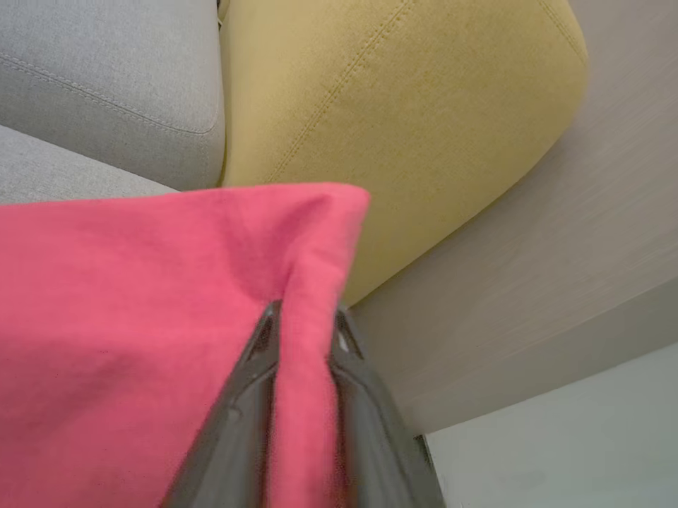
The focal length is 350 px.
Depth check: is point column 610, row 123 in front of point column 55, row 190 from the camera's point of view? Yes or no?
No
distance from camera to the beige wall at column 589, row 283? (in cm)
Depth: 41.3 cm.
What is the distance between the camera and point column 378, row 172? (in cm)
Around 41.0 cm.
What's the distance from my viewpoint to point column 527, row 147? (in cm)
About 43.3 cm from the camera.
Please determine how far apart point column 610, row 123 and point column 55, row 190 are. (in cm)
It comes to 58.1 cm.
What distance is point column 106, row 18 from the camera at? (in cm)
Around 42.0 cm.
Is it point column 405, row 226 or point column 382, row 167 that's farther from the camera?
Probably point column 405, row 226.
